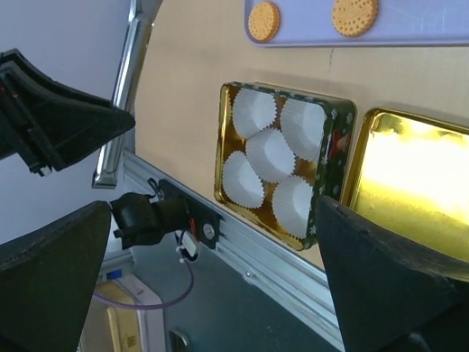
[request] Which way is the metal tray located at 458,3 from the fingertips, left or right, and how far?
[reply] Should be 0.198 metres right.
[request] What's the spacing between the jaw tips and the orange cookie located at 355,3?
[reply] About 0.295 metres from the orange cookie located at 355,3.
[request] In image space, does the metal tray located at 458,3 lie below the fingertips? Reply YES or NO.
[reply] NO.
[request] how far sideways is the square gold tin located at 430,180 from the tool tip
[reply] Looks like 0.197 metres right.
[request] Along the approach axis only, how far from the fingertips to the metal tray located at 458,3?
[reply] 0.202 metres.
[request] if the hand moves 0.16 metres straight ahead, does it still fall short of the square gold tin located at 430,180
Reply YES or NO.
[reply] NO
